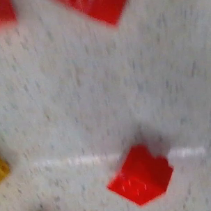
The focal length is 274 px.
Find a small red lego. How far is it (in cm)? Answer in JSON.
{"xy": [141, 174], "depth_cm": 17.0}
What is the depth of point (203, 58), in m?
0.173
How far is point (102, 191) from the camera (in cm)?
21.8
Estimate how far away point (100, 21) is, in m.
0.162
